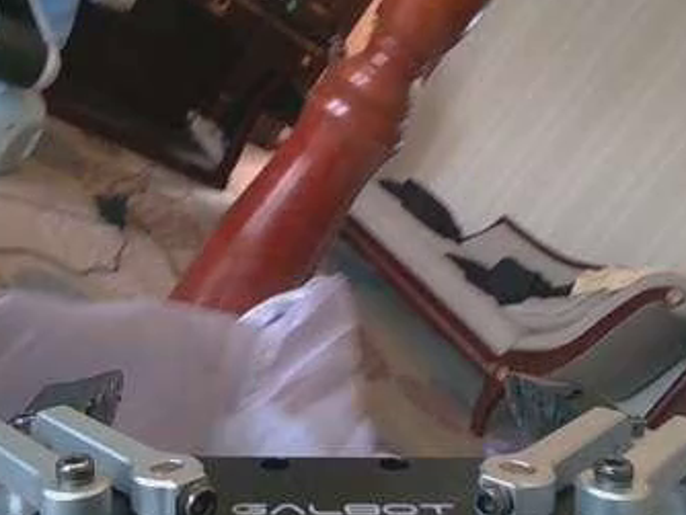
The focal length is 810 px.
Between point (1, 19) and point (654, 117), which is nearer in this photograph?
point (1, 19)

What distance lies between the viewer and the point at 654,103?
12.289 ft

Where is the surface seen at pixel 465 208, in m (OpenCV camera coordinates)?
(0.623, -0.262, 4.221)

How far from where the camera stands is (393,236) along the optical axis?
3.507 m

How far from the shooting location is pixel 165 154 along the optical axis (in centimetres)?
347.7

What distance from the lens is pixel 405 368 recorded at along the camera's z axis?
3193mm

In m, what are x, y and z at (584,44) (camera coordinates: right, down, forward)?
(1.190, -1.065, 4.024)

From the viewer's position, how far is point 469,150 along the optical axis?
4.290 metres

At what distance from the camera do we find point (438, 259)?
3.375 metres

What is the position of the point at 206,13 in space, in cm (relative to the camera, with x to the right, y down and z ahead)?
(-55.9, -100.2, 319.7)

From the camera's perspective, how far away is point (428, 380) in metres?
3.238

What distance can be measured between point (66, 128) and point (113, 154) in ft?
0.700

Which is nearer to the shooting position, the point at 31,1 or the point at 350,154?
the point at 350,154

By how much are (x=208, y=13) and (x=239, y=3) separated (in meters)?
0.133

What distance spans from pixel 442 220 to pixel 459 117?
65.2 centimetres

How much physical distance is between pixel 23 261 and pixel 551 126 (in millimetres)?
2855

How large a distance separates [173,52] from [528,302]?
176.6cm

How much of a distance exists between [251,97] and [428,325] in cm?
136.8

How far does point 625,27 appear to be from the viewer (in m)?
3.910

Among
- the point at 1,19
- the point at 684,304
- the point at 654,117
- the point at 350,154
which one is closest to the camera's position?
the point at 350,154

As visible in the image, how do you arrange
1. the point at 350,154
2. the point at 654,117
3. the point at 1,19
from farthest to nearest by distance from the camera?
the point at 654,117, the point at 1,19, the point at 350,154

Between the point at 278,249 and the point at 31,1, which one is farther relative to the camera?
the point at 31,1

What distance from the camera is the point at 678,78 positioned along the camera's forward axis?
370.4 centimetres
